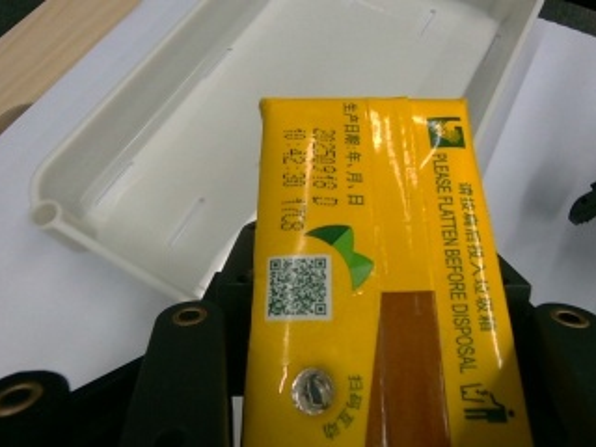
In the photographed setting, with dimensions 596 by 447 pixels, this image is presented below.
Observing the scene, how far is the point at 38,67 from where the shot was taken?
0.344 m

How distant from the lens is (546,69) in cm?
29.4

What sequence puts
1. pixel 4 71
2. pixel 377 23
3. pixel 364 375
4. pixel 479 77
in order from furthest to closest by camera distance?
1. pixel 4 71
2. pixel 377 23
3. pixel 479 77
4. pixel 364 375

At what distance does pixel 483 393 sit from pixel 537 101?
28.7 centimetres

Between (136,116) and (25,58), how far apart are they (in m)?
0.162

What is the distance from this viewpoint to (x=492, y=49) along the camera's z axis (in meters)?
0.295

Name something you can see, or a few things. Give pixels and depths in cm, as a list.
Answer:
- yellow drink carton [379, 270]: 7.1 cm
- white tray [138, 185]: 26.3 cm

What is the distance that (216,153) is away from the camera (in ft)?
0.890

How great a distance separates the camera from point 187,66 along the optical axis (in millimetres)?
291

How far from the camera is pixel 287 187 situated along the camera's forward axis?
7.7 cm

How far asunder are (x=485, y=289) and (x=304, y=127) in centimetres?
4.6

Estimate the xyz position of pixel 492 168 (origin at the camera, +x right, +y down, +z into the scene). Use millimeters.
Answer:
(129, -37, 261)

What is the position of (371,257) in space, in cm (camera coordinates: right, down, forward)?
(1.3, 0.6, 7.2)

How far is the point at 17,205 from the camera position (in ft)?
0.850

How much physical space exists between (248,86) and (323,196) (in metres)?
0.240

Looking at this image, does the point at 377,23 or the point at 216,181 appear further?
the point at 377,23

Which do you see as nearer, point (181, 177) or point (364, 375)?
point (364, 375)

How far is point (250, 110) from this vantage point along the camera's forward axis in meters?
0.285
